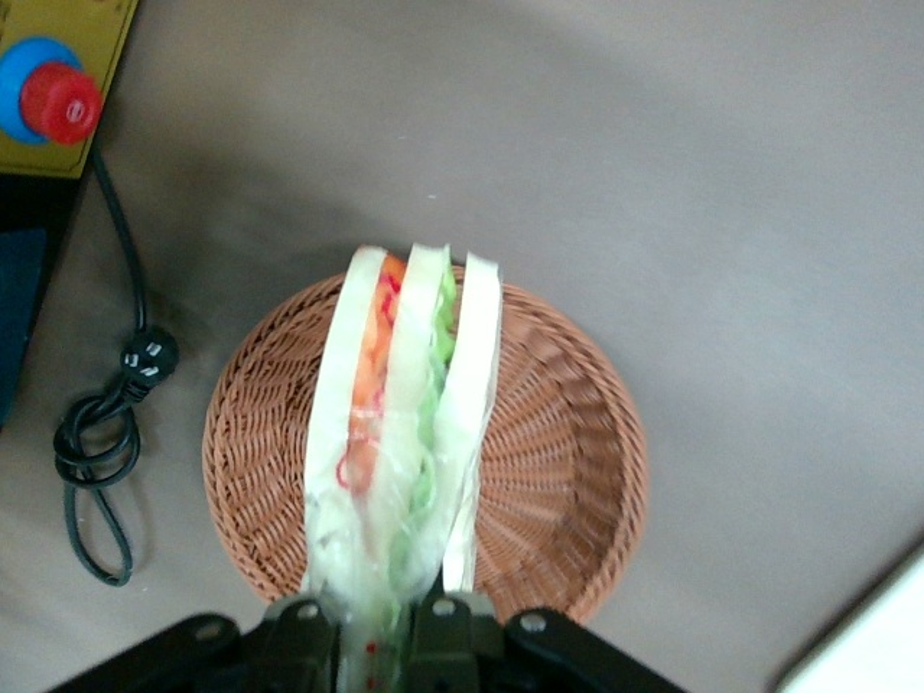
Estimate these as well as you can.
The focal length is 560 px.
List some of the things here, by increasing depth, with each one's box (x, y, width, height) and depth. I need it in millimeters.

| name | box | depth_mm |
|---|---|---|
| black power cord | [53, 146, 126, 440] | 381 |
| brown wicker basket | [204, 276, 443, 346] | 407 |

